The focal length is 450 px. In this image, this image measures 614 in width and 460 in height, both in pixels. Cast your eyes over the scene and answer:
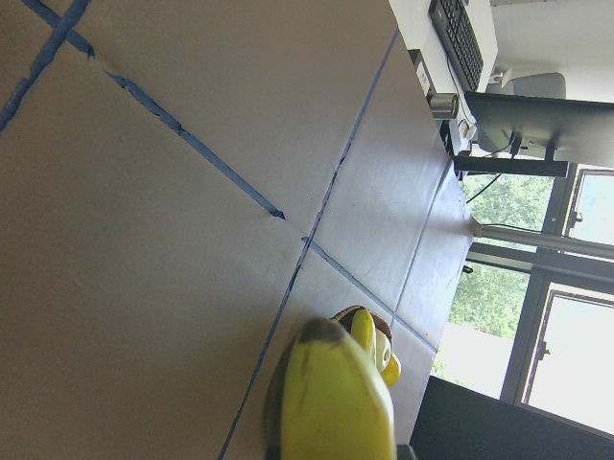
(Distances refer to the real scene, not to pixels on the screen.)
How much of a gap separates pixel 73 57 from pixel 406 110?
0.614m

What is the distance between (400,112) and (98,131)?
575mm

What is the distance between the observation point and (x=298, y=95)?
56.0 cm

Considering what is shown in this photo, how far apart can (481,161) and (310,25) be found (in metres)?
0.794

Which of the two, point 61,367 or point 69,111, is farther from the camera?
point 61,367

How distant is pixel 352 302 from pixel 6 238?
1.833ft

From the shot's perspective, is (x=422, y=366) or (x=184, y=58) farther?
(x=422, y=366)

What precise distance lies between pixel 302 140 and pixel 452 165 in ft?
2.037

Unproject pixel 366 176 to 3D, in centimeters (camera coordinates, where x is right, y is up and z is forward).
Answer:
(9.7, 9.3, 74.1)

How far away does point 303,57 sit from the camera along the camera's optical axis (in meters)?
0.554

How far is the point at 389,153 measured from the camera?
2.617 ft

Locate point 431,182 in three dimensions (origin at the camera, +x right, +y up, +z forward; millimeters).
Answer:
(276, 112, 996)

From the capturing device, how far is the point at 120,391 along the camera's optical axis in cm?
41.8

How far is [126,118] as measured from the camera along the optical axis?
14.80 inches

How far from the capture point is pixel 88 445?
0.400m

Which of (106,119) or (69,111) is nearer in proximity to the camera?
(69,111)

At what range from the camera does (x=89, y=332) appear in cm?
38.2

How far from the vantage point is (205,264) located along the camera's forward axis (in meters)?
0.479

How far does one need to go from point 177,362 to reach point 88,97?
0.274m

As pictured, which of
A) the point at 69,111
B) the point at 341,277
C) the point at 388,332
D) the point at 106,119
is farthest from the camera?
the point at 388,332

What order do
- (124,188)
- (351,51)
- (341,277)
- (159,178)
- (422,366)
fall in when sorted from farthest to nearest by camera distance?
(422,366)
(341,277)
(351,51)
(159,178)
(124,188)

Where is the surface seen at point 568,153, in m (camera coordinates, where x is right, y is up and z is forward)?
(0.653, 0.197, 1.114)

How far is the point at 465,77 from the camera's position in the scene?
1.304 metres
